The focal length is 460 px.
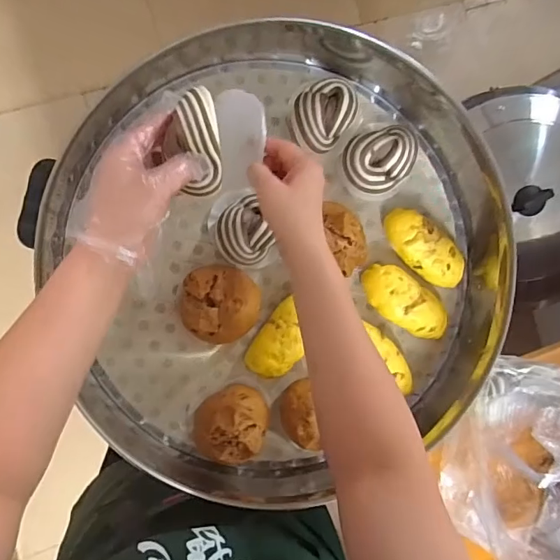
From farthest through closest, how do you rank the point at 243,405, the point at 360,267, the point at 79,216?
the point at 360,267, the point at 243,405, the point at 79,216

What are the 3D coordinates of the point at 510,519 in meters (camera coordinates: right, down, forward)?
(0.355, 0.369, 0.703)

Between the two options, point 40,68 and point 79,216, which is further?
point 40,68

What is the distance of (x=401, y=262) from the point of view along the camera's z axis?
581mm

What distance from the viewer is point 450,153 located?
0.601 m

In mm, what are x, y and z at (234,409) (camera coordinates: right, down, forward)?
(-50, 143, 504)

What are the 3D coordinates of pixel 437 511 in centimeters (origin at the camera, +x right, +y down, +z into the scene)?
(10.9, 16.0, 31.5)

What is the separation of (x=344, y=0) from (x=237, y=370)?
124.3 cm

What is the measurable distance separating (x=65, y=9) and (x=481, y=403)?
140.2cm

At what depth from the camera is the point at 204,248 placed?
55.2 centimetres

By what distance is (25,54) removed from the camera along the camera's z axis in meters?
1.244

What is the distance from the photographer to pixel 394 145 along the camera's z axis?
538 mm

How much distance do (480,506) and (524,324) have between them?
90.3 centimetres

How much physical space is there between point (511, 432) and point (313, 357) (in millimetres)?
300

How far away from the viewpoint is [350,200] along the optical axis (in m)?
0.578

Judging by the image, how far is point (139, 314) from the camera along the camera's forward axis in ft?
1.785

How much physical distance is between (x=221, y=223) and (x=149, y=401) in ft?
0.750

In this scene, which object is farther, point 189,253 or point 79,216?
point 189,253

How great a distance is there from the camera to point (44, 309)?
0.343 m

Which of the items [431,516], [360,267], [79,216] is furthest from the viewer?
[360,267]

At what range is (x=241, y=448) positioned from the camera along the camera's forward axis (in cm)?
50.3

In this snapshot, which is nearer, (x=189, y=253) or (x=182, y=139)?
(x=182, y=139)

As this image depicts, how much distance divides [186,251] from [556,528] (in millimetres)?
621
